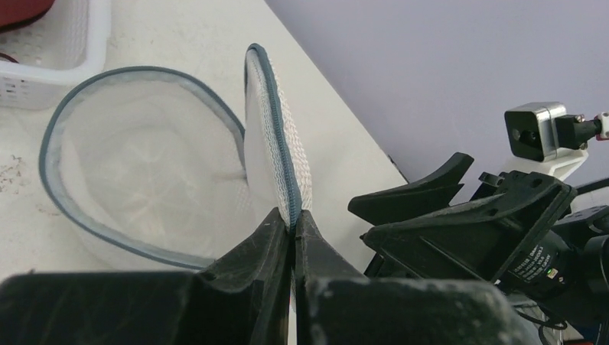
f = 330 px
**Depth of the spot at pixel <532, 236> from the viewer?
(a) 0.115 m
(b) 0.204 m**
(b) 0.204 m

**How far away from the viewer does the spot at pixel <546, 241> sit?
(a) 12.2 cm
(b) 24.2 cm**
(b) 24.2 cm

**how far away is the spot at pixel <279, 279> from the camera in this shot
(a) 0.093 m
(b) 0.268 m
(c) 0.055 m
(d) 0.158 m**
(a) 0.093 m

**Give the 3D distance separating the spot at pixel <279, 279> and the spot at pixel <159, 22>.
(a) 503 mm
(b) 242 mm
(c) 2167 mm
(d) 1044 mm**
(a) 503 mm

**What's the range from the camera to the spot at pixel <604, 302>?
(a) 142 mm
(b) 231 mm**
(b) 231 mm

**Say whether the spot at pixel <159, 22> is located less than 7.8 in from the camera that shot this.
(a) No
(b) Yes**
(a) No

